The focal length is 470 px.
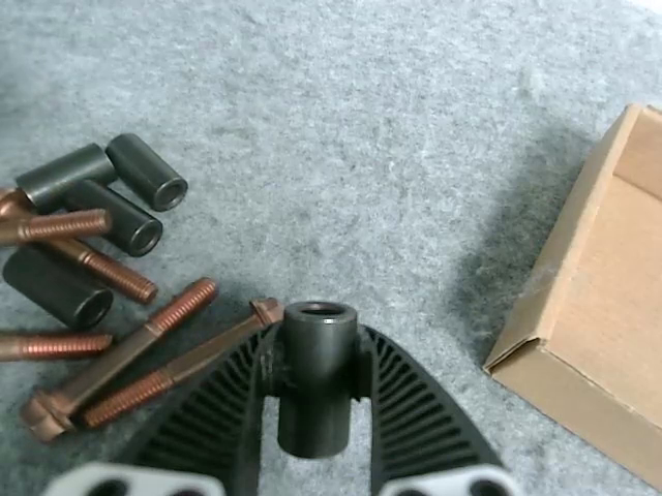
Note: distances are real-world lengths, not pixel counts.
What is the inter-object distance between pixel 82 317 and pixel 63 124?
9.9 centimetres

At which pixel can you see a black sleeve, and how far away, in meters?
(316,397), 0.114 meters

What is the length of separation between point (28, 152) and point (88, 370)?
0.105 meters

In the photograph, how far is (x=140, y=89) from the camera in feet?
0.740

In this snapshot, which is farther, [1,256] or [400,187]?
[400,187]

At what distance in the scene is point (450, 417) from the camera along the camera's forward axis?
0.295 ft

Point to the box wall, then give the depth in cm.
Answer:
(610, 311), 20.3 cm

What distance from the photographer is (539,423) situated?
6.80 inches

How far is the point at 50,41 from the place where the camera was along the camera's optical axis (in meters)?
0.231

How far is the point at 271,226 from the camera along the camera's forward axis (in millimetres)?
198

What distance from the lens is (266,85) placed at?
9.54 inches

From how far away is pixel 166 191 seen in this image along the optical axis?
0.187 meters

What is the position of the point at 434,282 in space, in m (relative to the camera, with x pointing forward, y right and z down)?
(0.198, 0.039, 0.015)

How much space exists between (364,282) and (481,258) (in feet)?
0.184

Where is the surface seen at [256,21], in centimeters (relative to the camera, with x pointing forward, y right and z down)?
(26.8, -5.0, -13.0)

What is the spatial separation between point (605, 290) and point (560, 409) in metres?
0.071

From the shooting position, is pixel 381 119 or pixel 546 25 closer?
pixel 381 119

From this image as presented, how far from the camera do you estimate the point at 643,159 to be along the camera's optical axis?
0.230 metres

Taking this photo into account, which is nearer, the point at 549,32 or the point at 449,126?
the point at 449,126
